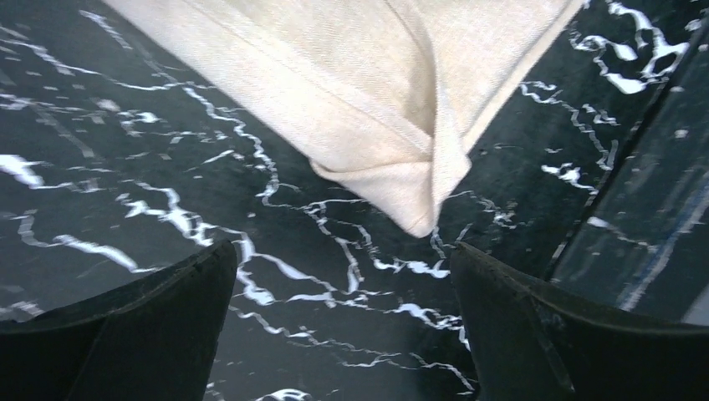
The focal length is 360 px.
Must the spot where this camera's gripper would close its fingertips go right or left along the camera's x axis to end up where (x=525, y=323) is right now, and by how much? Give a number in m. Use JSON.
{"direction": "right", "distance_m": 0.046}

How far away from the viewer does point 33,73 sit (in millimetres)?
197

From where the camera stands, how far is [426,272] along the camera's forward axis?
25.2 centimetres

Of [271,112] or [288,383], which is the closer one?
[271,112]

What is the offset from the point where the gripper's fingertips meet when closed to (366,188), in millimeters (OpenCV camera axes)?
(13, -27, 59)

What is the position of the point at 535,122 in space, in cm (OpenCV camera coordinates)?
(11.8, -5.1, 22.7)

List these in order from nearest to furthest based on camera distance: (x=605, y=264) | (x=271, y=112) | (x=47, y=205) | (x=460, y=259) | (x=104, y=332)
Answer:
(x=104, y=332) → (x=460, y=259) → (x=271, y=112) → (x=47, y=205) → (x=605, y=264)

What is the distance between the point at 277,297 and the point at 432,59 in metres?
0.180

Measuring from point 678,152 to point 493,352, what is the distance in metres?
0.239

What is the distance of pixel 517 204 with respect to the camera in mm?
242

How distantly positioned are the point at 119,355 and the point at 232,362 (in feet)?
0.687

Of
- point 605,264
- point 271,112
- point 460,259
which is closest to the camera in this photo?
point 460,259

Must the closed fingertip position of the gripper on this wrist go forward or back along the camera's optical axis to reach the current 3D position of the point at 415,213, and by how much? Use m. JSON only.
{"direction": "forward", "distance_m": 0.061}

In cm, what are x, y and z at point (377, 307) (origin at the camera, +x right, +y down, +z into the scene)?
(2.1, 7.3, 25.7)

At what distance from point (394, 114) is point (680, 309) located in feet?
0.920

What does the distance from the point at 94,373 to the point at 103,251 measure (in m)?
0.197

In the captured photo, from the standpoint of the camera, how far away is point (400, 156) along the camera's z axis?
0.197 metres

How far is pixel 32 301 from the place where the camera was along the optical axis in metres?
0.236

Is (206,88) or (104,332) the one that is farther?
(206,88)

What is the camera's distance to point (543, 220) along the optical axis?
0.810ft

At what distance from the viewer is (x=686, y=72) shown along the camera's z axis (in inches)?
8.89

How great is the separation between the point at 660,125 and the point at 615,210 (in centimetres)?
6.1

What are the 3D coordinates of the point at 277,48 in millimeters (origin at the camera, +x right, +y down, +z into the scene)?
(-36, -79, 182)

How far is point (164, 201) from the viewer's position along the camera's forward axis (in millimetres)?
224

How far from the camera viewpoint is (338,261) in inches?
9.61

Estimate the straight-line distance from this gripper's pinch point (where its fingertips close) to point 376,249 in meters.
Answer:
0.098

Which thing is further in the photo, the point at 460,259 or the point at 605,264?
the point at 605,264
